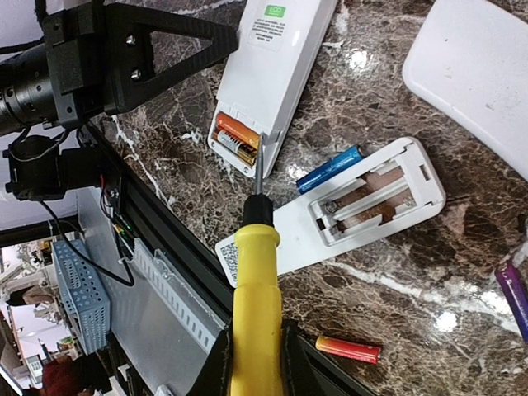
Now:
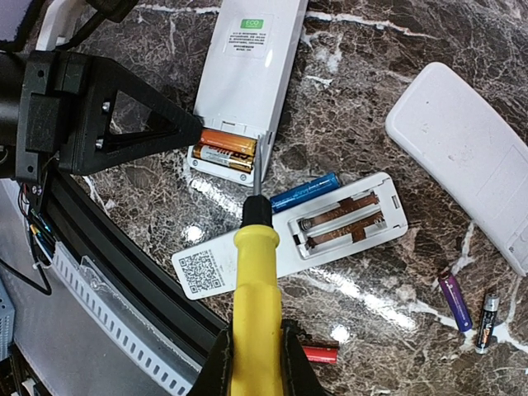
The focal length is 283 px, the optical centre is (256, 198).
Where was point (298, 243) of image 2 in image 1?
[322, 228]
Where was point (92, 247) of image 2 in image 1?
[162, 241]
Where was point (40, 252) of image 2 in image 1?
[125, 248]
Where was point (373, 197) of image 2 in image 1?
[400, 169]
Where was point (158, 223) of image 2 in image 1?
[210, 215]
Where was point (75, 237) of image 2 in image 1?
[149, 232]
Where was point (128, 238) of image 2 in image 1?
[188, 231]
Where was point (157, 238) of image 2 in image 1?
[210, 229]
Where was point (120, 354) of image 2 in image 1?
[191, 340]
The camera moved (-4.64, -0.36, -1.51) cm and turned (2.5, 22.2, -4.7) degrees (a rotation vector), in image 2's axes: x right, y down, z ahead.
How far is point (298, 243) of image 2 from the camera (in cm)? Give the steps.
Same point in image 1: (322, 228)
Lens distortion: small
With the camera's turn undone = (322, 228) rotated by (-2.5, -22.2, 4.7) degrees = (208, 241)
Disparity in x = 208 - 298 = -90 px
Pixels from centre = 208 - 256 = -48 px
Depth = (focal length * move right - pixels from centre * move ahead) / disparity = (283 * (-4.64) - (-48) * (-1.51)) / (-90) = (-1313.12 - 72.48) / (-90) = -1385.6 / (-90) = 15.4 cm
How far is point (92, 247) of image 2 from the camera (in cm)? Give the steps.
Same point in image 1: (162, 241)
Lens distortion: too large to triangulate
Depth: about 25.2 cm
